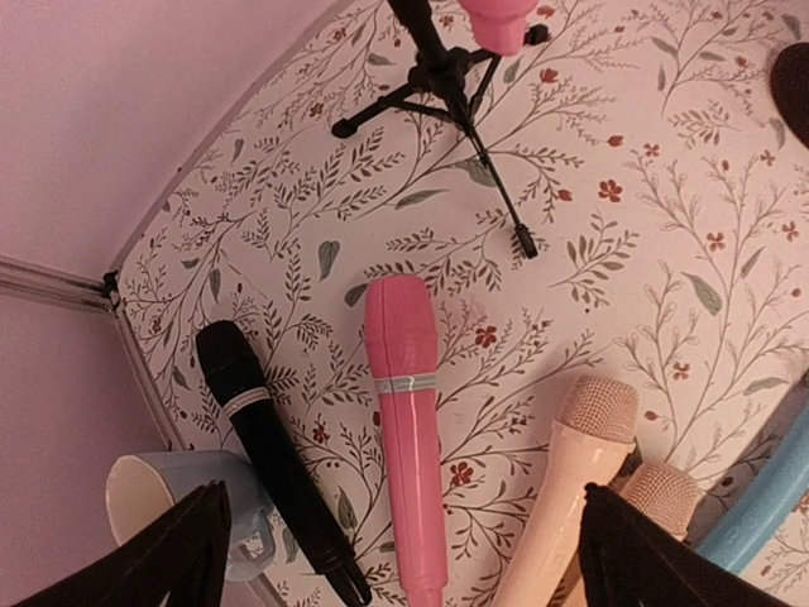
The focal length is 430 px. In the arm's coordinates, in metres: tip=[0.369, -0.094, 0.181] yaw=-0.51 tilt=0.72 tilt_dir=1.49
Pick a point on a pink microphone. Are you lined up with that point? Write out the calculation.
Pink microphone: pixel (400, 321)
Where the gripper would land if it went straight down: (499, 433)
Gap right in the image ≈ -0.050 m
Gap up in the image ≈ 0.067 m
Image right, in the arm's axes = (cos(yaw), sin(yaw)) = (cos(-0.51), sin(-0.51)) = (0.873, -0.488)
Image up, in the arm's axes = (-sin(yaw), cos(yaw)) = (0.488, 0.873)
Move = gap right * image right + gap up * image up = -0.050 * (0.873, -0.488) + 0.067 * (0.488, 0.873) = (-0.011, 0.083) m
Target = tip + move = (0.369, -0.094) + (-0.011, 0.083) = (0.358, -0.011) m
Distance to move = sqrt((-0.011)^2 + 0.083^2) = 0.084 m
Lined up (within 0.02 m)? 0.084 >= 0.02, so no
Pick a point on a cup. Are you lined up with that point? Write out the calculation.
Cup: pixel (149, 473)
Where the gripper would land if it went straight down: (499, 433)
Gap right in the image ≈ -0.187 m
Gap up in the image ≈ -0.029 m
Image right, in the arm's axes = (cos(yaw), sin(yaw)) = (cos(-0.51), sin(-0.51)) = (0.873, -0.488)
Image up, in the arm's axes = (-sin(yaw), cos(yaw)) = (0.488, 0.873)
Move = gap right * image right + gap up * image up = -0.187 * (0.873, -0.488) + (-0.029) * (0.488, 0.873) = (-0.177, 0.066) m
Target = tip + move = (0.369, -0.094) + (-0.177, 0.066) = (0.192, -0.028) m
Distance to move = sqrt((-0.177)^2 + 0.066^2) = 0.189 m
Lined up (within 0.02 m)? 0.189 >= 0.02, so no
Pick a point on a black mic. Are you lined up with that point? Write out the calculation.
Black mic: pixel (229, 361)
Where the gripper would land if it went straight down: (499, 433)
Gap right in the image ≈ -0.186 m
Gap up in the image ≈ 0.045 m
Image right, in the arm's axes = (cos(yaw), sin(yaw)) = (cos(-0.51), sin(-0.51)) = (0.873, -0.488)
Image up, in the arm's axes = (-sin(yaw), cos(yaw)) = (0.488, 0.873)
Move = gap right * image right + gap up * image up = -0.186 * (0.873, -0.488) + 0.045 * (0.488, 0.873) = (-0.140, 0.130) m
Target = tip + move = (0.369, -0.094) + (-0.140, 0.130) = (0.229, 0.036) m
Distance to move = sqrt((-0.140)^2 + 0.130^2) = 0.191 m
Lined up (within 0.02 m)? 0.191 >= 0.02, so no
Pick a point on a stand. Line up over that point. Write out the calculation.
Stand: pixel (439, 72)
Where the gripper would land if it went straight down: (499, 433)
Gap right in the image ≈ -0.012 m
Gap up in the image ≈ 0.206 m
Image right, in the arm's axes = (cos(yaw), sin(yaw)) = (cos(-0.51), sin(-0.51)) = (0.873, -0.488)
Image up, in the arm's axes = (-sin(yaw), cos(yaw)) = (0.488, 0.873)
Move = gap right * image right + gap up * image up = -0.012 * (0.873, -0.488) + 0.206 * (0.488, 0.873) = (0.090, 0.186) m
Target = tip + move = (0.369, -0.094) + (0.090, 0.186) = (0.459, 0.092) m
Distance to move = sqrt(0.090^2 + 0.186^2) = 0.207 m
Lined up already (within 0.02 m)? 0.207 >= 0.02, so no
